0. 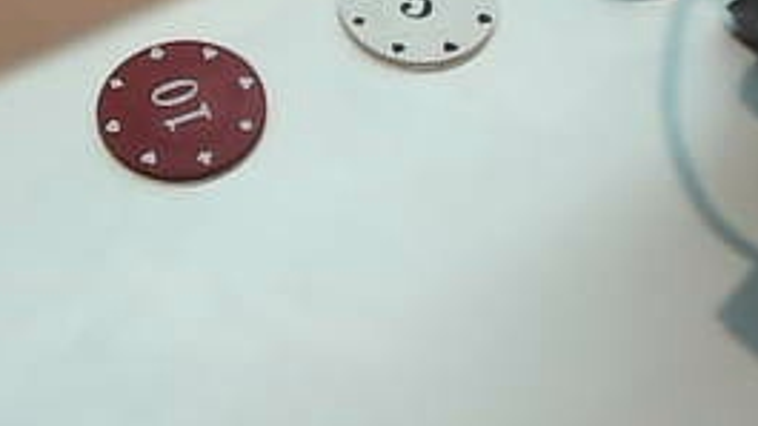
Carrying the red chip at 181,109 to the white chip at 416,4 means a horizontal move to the right in the frame.
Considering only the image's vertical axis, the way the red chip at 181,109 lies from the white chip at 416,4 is down.
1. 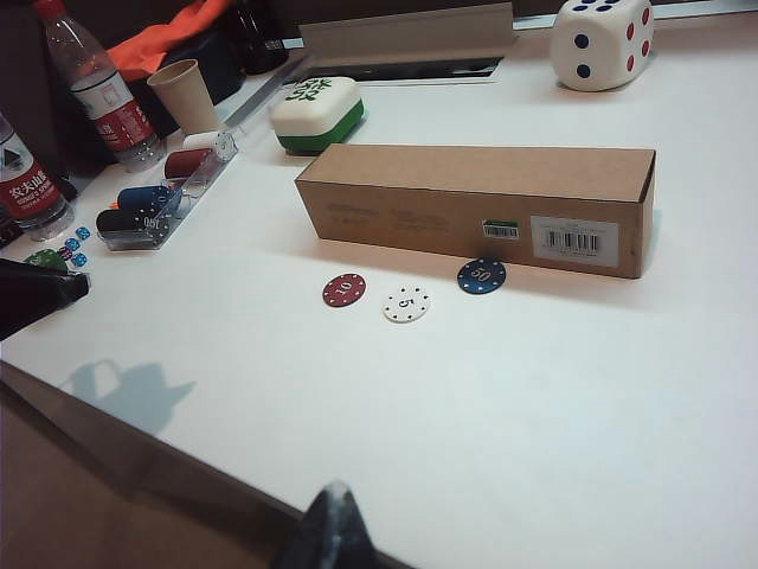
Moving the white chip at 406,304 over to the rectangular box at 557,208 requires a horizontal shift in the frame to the right.
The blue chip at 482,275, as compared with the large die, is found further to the left in the image.
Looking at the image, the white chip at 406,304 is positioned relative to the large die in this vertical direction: down.
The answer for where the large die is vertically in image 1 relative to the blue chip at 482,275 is up.
